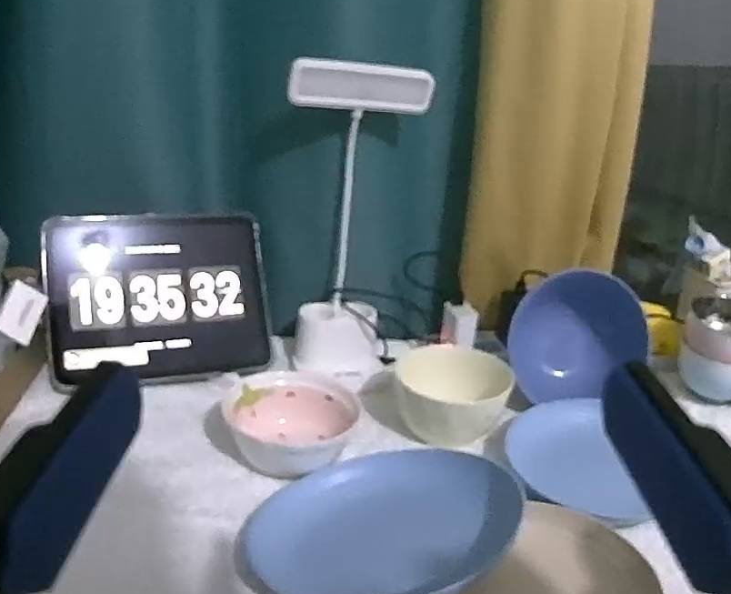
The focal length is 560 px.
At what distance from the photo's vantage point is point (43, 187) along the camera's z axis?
0.583 m

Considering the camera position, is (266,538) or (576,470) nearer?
(266,538)

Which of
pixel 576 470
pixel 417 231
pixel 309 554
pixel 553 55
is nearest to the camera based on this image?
pixel 309 554

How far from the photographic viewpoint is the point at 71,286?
52.9 cm

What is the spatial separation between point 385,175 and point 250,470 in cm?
37.2

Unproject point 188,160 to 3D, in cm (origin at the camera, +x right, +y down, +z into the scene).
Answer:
(-21.3, -15.9, 63.3)

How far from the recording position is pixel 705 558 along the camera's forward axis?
70 millimetres

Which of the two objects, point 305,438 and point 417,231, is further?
point 417,231

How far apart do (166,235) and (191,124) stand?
13.9 cm

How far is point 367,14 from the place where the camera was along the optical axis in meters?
0.578

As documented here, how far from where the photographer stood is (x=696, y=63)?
3.469ft

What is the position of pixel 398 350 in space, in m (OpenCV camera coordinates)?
(0.042, 0.069, 0.714)

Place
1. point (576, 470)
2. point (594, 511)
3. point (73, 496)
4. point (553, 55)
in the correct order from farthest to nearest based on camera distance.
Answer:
point (553, 55) → point (576, 470) → point (594, 511) → point (73, 496)

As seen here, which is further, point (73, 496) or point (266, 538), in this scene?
point (266, 538)

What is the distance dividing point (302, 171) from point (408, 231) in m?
0.160

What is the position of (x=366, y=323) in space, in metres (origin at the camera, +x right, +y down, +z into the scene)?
(0.002, 0.030, 0.643)

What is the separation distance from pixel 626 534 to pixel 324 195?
1.570 feet

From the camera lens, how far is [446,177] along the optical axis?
0.705m

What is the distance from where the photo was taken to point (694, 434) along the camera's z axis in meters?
0.083

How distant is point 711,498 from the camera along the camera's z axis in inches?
2.80

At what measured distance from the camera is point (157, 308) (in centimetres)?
57.4

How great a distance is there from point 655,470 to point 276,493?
0.380m

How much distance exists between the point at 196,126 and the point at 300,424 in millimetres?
362
